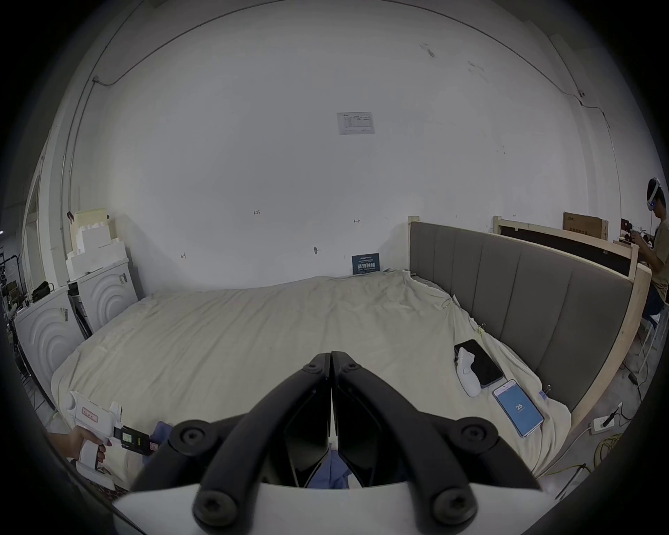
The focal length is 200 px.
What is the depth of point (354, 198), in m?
1.16
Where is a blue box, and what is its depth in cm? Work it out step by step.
Position in the image: (363, 262)
Edge pixels: (352, 265), (379, 262)
Size in pixels = √((379 - 352)² + (265 - 262)²) = 27 px
True size ≈ 17.8 cm
Depth = focal length · true size / size in pixels = 200 · 17.8 / 27 = 131.9 cm
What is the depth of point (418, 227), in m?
1.00
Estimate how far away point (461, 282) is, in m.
0.64
